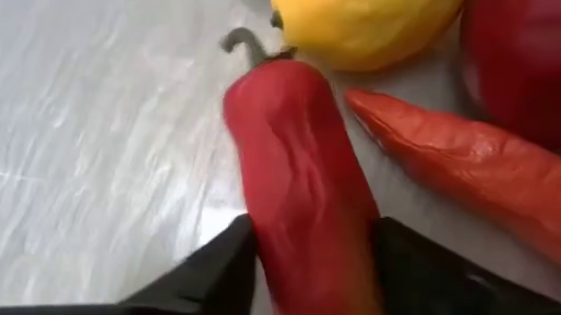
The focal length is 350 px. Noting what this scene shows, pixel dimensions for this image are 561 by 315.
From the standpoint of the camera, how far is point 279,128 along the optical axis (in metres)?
0.099

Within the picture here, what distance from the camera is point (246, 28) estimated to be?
142mm

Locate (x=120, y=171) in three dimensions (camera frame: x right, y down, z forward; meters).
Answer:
(-0.059, 0.005, 0.131)

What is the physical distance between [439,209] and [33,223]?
146mm

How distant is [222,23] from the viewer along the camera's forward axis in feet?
0.470

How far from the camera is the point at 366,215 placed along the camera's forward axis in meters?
0.101

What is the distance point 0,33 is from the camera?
0.145 m

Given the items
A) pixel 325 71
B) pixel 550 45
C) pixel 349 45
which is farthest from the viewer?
pixel 325 71

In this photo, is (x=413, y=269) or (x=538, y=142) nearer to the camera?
(x=413, y=269)

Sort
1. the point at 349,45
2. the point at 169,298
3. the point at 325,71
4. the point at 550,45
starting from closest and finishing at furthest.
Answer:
the point at 169,298 → the point at 550,45 → the point at 349,45 → the point at 325,71

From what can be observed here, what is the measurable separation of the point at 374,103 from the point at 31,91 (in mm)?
131

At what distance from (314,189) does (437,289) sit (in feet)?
0.126

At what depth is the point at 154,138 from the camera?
133 millimetres

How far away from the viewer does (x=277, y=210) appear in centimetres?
9.5

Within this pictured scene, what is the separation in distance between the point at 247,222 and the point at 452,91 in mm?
91

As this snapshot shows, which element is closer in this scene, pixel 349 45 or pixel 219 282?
pixel 219 282

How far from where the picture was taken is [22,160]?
0.133 meters

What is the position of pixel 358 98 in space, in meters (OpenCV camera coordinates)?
(0.027, -0.020, 0.123)

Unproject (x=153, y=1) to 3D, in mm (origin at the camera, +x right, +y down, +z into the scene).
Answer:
(-52, -63, 146)

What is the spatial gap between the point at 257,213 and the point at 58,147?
87mm

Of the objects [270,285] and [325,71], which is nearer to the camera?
[270,285]

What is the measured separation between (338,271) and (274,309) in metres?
0.022

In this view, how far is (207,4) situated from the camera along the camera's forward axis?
14.5cm
